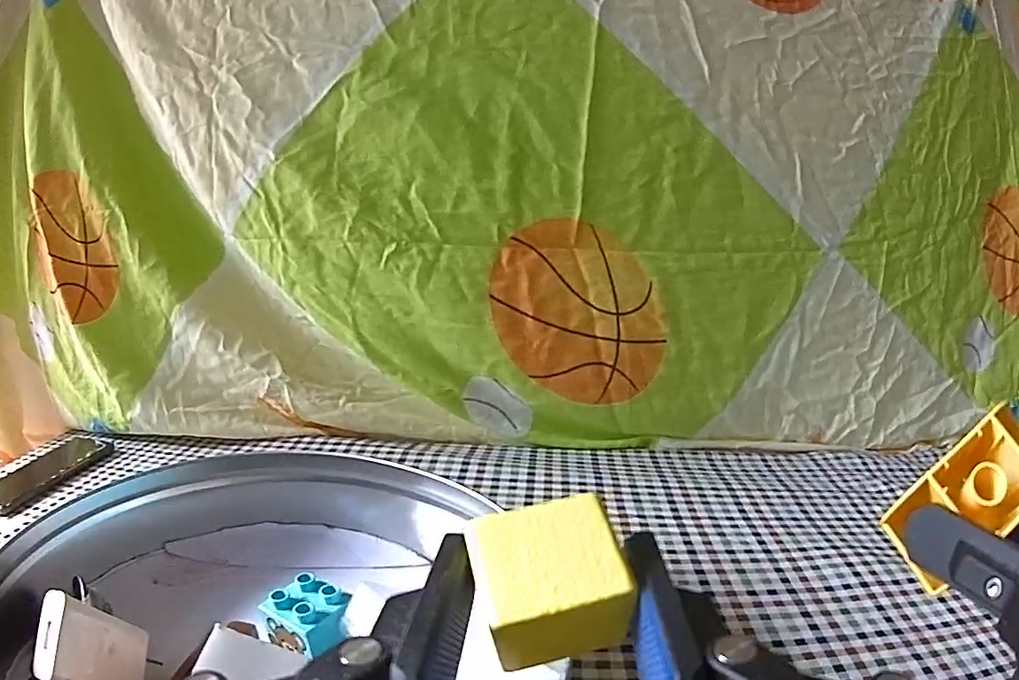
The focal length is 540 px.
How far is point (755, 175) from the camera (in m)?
0.422
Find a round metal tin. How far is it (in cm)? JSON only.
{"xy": [236, 484], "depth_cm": 28.5}
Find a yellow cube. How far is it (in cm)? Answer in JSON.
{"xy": [555, 579], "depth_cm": 9.9}
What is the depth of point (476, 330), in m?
0.445
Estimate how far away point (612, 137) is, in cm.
40.3
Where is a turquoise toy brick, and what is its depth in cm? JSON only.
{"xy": [302, 608], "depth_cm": 19.3}
